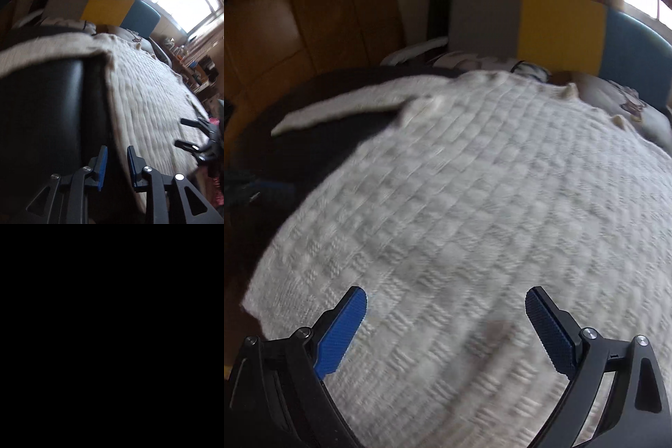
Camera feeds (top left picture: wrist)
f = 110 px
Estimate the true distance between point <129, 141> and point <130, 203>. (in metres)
0.095m

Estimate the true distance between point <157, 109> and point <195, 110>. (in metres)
0.402m

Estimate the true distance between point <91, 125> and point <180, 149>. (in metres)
0.211m

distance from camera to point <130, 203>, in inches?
4.1in

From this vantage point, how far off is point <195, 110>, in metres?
0.438m

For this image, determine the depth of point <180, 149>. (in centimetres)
20.2cm

